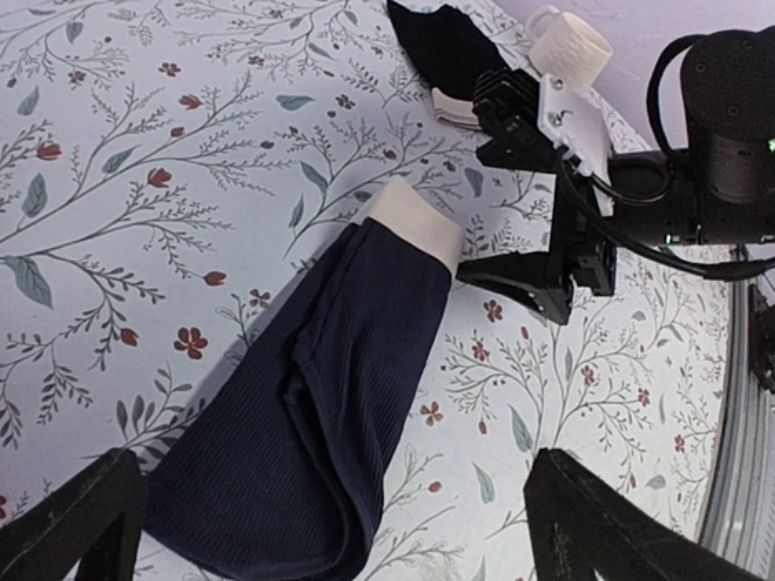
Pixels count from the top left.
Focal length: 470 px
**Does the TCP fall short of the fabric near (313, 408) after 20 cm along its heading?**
no

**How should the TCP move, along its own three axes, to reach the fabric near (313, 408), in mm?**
The hand-frame displacement from the fingertips to the fabric near (313, 408) is 11 mm left, 77 mm down and 99 mm forward.

